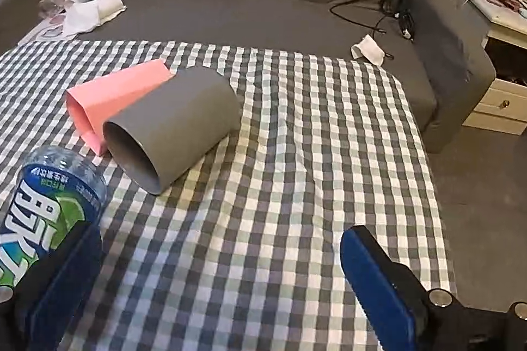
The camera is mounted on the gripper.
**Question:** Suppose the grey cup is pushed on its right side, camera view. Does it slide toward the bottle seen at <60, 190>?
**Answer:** yes

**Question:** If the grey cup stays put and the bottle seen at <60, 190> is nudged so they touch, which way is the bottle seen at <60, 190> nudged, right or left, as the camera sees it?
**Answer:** right

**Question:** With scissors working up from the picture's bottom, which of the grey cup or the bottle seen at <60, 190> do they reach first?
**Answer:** the bottle

